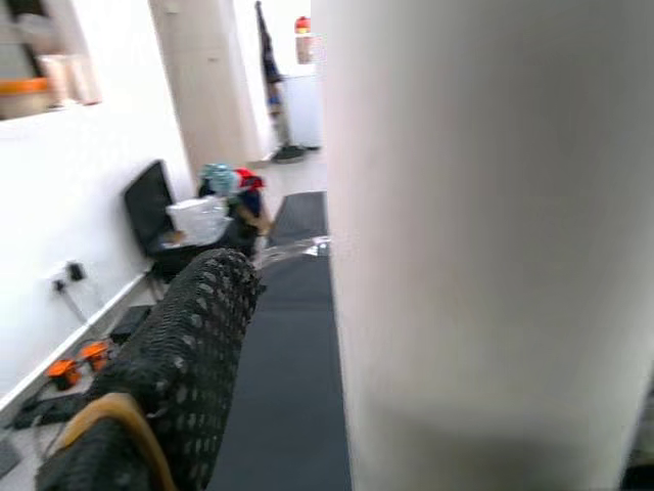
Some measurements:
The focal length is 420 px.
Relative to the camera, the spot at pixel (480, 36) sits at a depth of 6.2 centimetres.
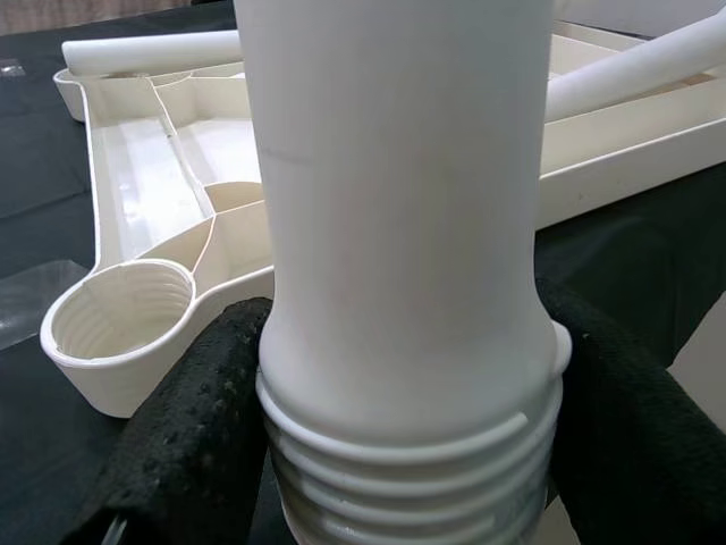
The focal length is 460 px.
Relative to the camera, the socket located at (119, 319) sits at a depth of 15.9 centimetres.
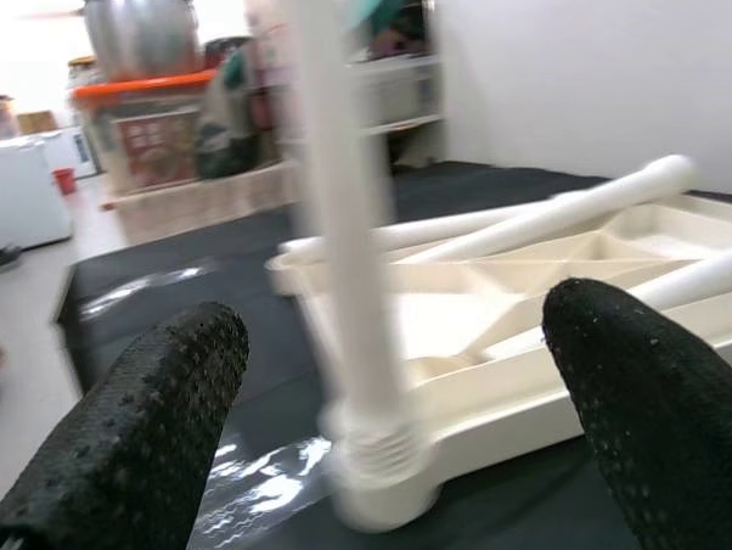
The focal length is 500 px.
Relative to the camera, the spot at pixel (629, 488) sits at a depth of 7.6 centimetres.
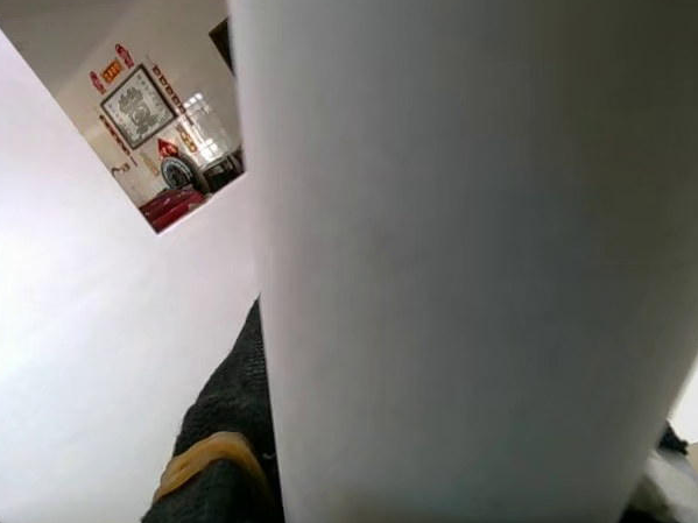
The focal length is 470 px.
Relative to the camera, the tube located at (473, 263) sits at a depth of 4.8 centimetres.
